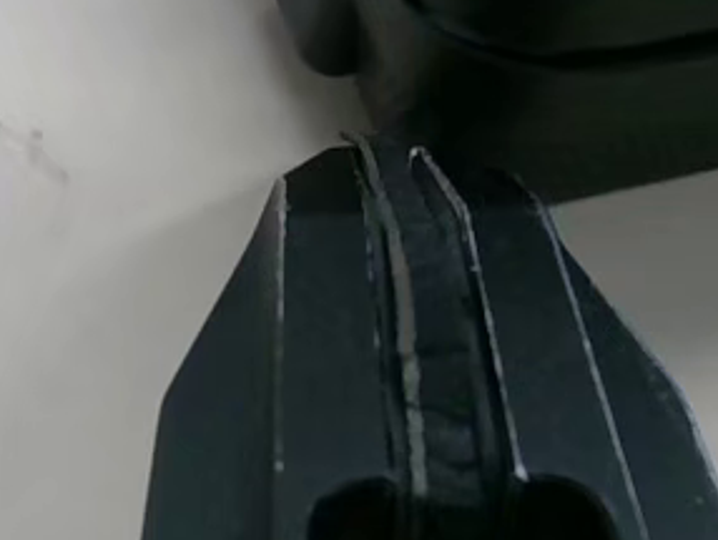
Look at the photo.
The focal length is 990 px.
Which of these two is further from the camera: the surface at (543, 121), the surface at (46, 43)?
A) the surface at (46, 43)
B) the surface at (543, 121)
A) the surface at (46, 43)
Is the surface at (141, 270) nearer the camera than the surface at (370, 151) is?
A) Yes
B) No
B) No
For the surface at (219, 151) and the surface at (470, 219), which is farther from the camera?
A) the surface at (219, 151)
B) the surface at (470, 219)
A) the surface at (219, 151)
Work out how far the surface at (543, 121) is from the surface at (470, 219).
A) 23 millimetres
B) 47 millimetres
A) 23 millimetres
